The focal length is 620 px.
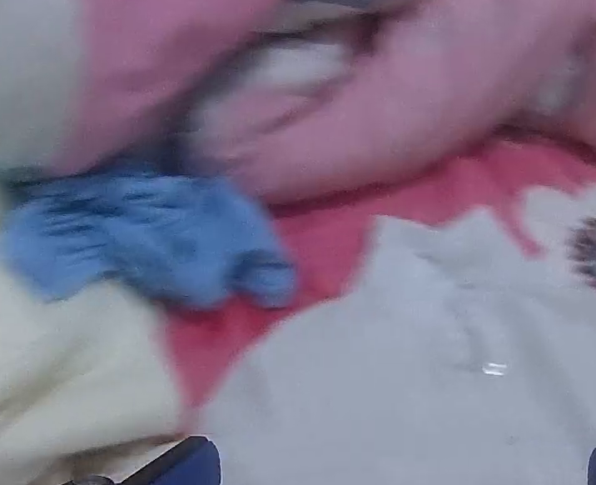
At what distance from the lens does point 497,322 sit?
1.776 ft

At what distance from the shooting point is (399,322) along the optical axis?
528mm

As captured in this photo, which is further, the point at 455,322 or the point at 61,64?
the point at 455,322

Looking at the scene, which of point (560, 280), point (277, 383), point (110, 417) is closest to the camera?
point (110, 417)

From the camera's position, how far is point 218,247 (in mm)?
518

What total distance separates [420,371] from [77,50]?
36.9 cm

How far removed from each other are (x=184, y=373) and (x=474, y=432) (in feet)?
0.784

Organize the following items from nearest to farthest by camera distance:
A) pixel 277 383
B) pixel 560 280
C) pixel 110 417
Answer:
pixel 110 417, pixel 277 383, pixel 560 280

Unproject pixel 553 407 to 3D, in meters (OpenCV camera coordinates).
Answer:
(0.216, 0.140, 0.486)

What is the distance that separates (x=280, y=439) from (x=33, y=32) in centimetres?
34.7

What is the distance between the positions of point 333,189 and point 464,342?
19.6 centimetres

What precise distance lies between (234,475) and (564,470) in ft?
0.864

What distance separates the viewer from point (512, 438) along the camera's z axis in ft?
1.527

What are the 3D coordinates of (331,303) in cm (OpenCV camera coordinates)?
(2.8, 5.2, 52.7)

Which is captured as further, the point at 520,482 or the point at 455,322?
the point at 455,322

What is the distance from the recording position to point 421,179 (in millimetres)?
655

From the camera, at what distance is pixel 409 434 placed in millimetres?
462

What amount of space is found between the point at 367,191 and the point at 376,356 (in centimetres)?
20.1

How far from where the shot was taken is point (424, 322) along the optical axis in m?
0.533

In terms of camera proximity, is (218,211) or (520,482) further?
(218,211)

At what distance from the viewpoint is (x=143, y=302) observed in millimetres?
510

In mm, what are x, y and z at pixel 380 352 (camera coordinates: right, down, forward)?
(68, 91, 506)

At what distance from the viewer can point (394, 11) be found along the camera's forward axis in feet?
1.951
